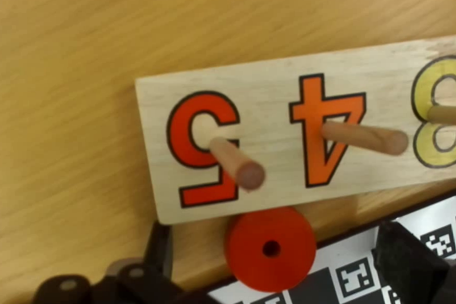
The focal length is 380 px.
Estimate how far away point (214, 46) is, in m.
0.14
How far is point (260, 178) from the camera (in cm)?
8.4
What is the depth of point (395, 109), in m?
0.14
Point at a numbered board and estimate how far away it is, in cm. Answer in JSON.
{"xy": [263, 103], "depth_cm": 13.4}
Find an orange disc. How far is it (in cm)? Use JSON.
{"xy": [270, 238], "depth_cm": 15.0}
